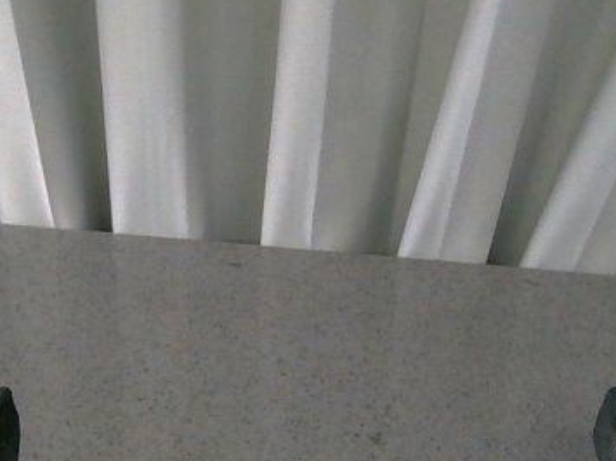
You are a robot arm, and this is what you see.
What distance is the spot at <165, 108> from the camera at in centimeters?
About 61.1 centimetres.

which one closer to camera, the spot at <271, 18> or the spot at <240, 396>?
Going with the spot at <240, 396>.

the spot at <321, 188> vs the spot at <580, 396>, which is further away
Probably the spot at <321, 188>.

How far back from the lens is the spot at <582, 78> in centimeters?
The spot at <582, 78> sits about 60.9 centimetres away.

